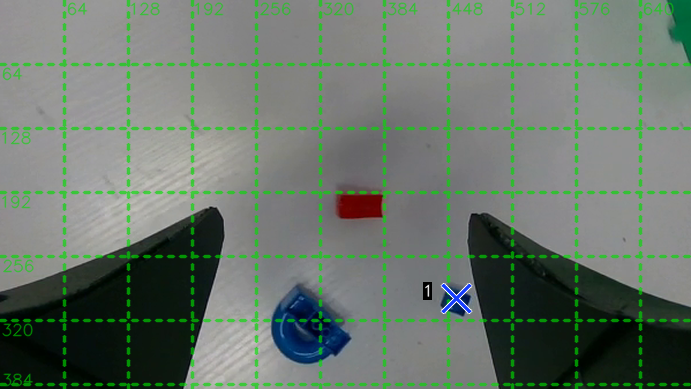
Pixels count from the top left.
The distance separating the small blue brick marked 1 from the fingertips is 20.4 cm.
